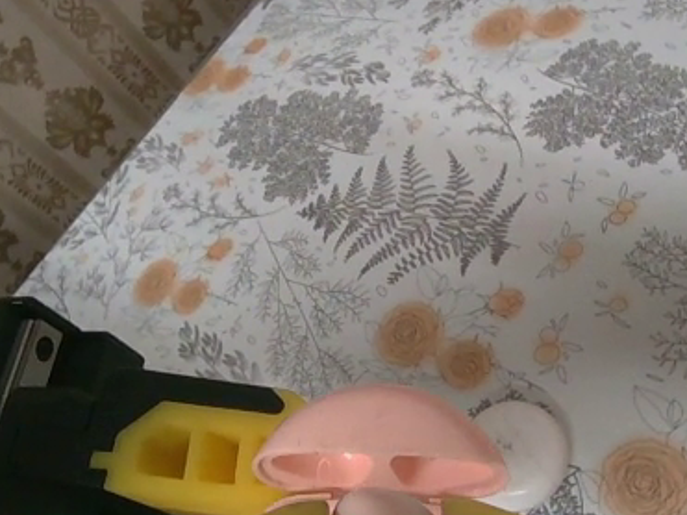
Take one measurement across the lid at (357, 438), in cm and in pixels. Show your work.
Real size ≈ 4.1 cm
Endpoints: (270, 435), (496, 445)
Size in the image = √((496 - 270)² + (445 - 435)²) = 226 px
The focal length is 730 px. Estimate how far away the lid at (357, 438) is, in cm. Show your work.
Distance from the camera = focal length · real size / size in the image = 730 · 4.1 / 226 = 13.2 cm
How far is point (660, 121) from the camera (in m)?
0.404
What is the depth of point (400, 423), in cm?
13.0
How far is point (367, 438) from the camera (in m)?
0.128
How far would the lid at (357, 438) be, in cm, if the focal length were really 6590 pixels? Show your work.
Distance from the camera = focal length · real size / size in the image = 6590 · 4.1 / 226 = 119.6 cm
